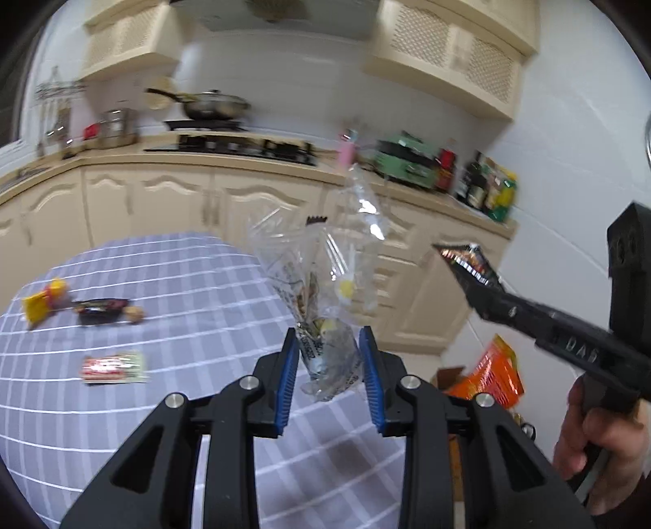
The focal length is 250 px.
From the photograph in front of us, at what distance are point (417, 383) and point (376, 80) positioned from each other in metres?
1.434

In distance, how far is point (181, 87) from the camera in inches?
39.26

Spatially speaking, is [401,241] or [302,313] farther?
[401,241]

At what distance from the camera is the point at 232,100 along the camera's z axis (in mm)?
869

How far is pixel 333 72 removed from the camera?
1.009m

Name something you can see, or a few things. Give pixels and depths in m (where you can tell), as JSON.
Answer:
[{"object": "red-and-green packet", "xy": [113, 368]}, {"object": "yellow wrapper", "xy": [43, 301]}, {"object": "crumpled clear plastic bag", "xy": [317, 276]}, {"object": "checked table", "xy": [183, 285], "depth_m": 0.292}, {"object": "dark wrapper", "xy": [101, 311]}]

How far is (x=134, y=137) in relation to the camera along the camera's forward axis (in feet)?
3.419

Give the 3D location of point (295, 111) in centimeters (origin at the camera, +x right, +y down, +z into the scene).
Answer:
(-16.9, -85.6, 112.9)

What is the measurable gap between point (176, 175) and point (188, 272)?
2.264ft

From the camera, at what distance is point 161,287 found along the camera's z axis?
10.95 inches

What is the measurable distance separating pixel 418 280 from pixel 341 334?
966 mm

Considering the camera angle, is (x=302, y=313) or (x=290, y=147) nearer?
(x=302, y=313)

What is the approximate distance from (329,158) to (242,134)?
486 mm

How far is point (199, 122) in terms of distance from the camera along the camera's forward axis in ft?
2.658

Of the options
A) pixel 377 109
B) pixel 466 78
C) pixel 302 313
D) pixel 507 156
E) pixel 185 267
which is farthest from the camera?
pixel 377 109

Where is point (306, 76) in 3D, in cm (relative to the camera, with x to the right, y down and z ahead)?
(-11.2, -103.4, 102.3)

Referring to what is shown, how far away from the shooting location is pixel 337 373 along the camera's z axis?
0.111m

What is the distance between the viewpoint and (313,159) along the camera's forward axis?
1012mm
